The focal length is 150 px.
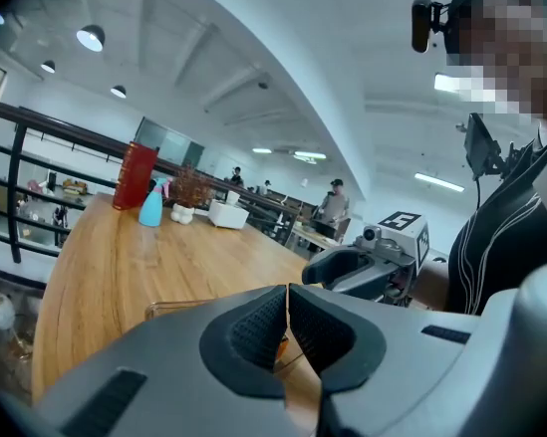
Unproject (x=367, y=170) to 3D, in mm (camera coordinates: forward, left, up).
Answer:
(3450, -2468, 1256)

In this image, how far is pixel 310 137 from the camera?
4.33 metres

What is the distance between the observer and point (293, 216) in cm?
200.0

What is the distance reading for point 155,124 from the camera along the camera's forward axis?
399.8 cm

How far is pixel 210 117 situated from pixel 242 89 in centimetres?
237.9

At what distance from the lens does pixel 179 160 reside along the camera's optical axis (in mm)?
5003

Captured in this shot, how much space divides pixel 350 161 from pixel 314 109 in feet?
4.86

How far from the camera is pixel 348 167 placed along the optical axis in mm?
2659

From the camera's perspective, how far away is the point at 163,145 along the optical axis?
4.46 m

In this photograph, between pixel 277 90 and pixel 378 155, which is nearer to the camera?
pixel 277 90

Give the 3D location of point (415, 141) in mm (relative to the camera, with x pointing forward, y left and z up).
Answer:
(2316, -3182, 1703)

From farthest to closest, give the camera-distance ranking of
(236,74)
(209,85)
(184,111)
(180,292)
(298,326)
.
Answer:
1. (184,111)
2. (209,85)
3. (236,74)
4. (180,292)
5. (298,326)

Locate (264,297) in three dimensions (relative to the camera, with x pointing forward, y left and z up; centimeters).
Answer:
(8.8, 0.6, -4.9)

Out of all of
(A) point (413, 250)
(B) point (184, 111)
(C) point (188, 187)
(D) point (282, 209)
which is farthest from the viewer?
(B) point (184, 111)

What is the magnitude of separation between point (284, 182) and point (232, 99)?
3.40 metres

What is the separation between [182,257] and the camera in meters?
0.43

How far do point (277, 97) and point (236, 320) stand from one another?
4.22 metres

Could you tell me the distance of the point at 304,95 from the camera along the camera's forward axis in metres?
1.29

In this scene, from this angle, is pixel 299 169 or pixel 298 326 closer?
pixel 298 326

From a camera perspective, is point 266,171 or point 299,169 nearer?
point 299,169

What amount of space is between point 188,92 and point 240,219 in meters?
5.84

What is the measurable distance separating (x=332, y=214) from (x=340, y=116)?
5.233 ft

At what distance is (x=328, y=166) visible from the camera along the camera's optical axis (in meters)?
4.81
